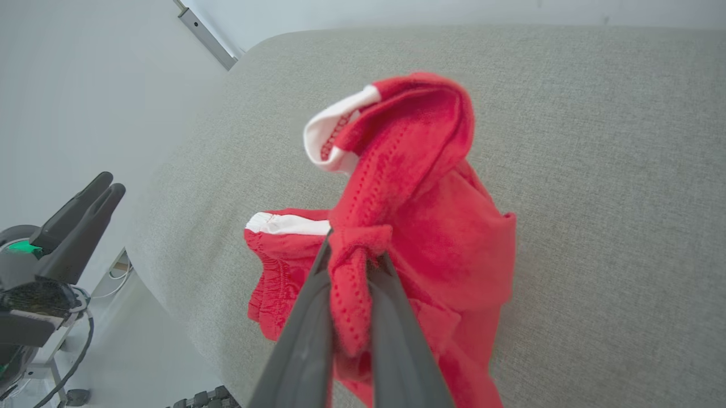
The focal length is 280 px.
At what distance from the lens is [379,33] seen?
0.365m

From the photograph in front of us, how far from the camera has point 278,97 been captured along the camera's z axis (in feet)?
1.231

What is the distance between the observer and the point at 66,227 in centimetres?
22.5

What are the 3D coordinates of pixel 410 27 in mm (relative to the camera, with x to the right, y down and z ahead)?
(62, -227, 352)

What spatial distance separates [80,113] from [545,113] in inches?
38.54

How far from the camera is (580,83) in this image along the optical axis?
21.8 centimetres

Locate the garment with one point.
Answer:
[447,226]

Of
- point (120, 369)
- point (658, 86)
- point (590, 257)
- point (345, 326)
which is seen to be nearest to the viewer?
point (345, 326)

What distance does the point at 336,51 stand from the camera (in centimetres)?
37.4

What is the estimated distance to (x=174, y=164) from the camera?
436mm

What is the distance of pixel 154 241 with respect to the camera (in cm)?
37.6

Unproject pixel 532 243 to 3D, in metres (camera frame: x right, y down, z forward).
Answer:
(0.110, 0.026, 0.179)

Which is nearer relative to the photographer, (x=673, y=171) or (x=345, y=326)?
(x=345, y=326)

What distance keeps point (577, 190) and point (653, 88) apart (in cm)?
10.8

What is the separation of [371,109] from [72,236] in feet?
0.805

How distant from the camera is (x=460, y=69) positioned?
0.887 ft

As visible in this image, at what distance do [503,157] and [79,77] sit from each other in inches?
37.38

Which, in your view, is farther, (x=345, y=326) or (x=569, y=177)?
(x=569, y=177)

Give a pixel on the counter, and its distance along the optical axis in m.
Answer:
(595,170), 0.183 m
